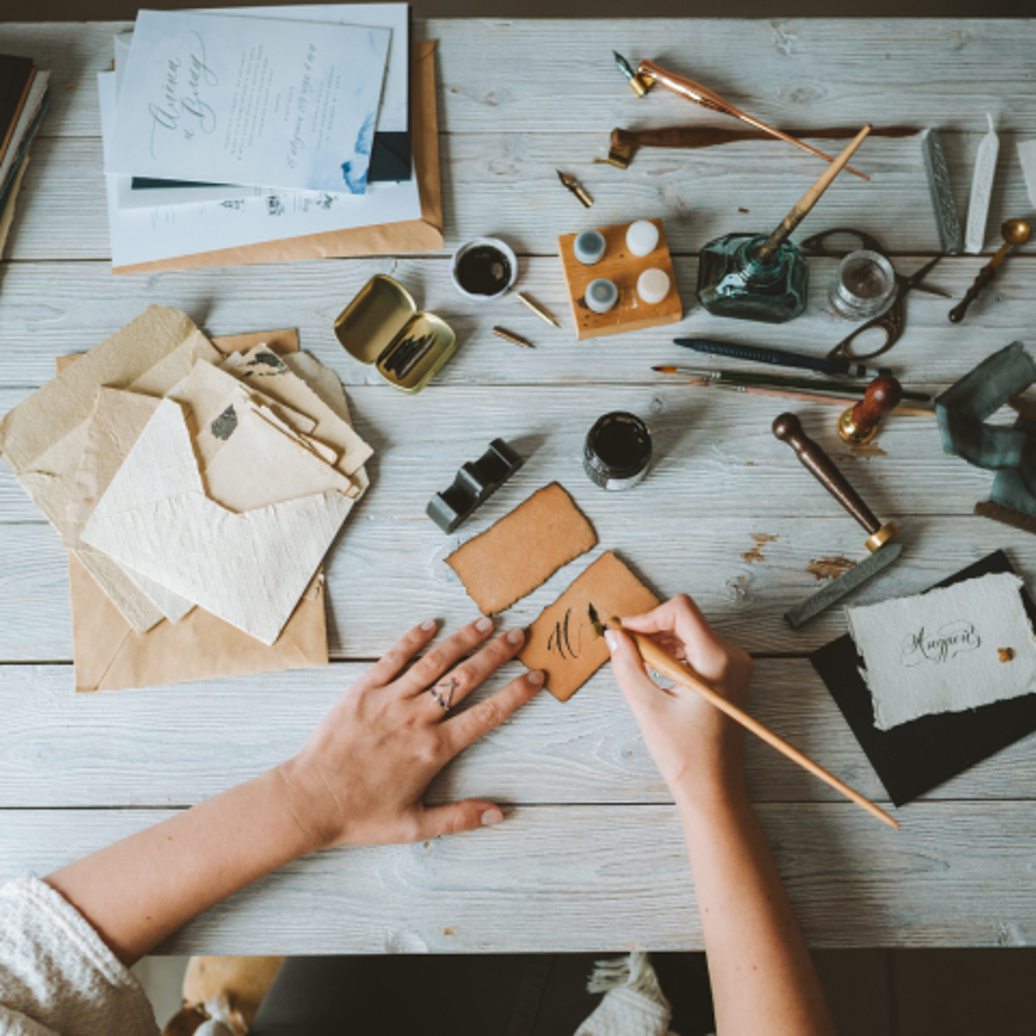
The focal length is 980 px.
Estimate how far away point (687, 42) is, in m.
0.69
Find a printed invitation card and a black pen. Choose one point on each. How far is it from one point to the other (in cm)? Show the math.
Printed invitation card: pixel (249, 102), depth: about 66.7 cm
Black pen: pixel (780, 357), depth: about 64.3 cm
Gap in the image plane: about 39.6 cm
Depth gap = 66.7 - 64.3 = 2.4 cm
Distance = sqrt(gap in the image plane^2 + depth gap^2) = sqrt(39.6^2 + 2.4^2) = 39.7 cm
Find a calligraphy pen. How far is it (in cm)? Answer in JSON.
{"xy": [734, 713], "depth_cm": 52.7}
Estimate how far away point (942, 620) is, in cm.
62.7
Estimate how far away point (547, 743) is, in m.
0.62
